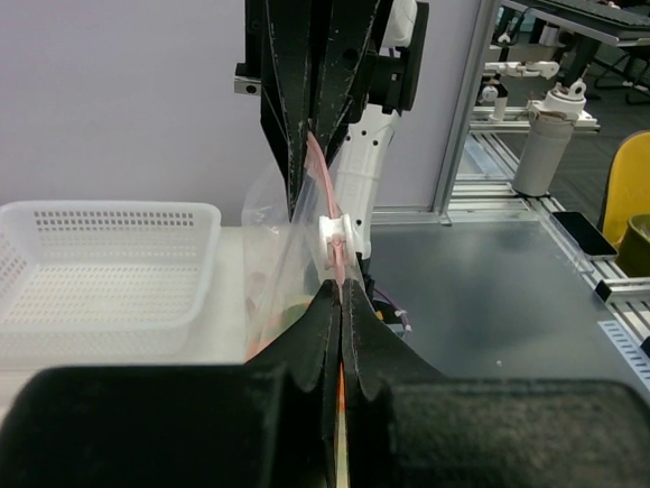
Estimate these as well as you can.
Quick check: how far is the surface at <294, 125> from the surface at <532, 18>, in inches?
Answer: 35.2in
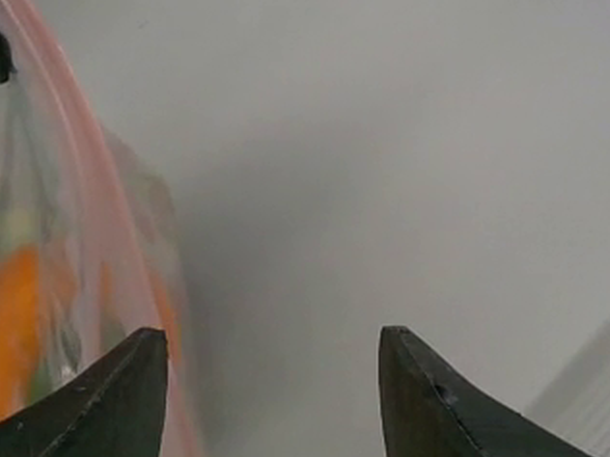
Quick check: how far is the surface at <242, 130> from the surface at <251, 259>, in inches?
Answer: 3.8in
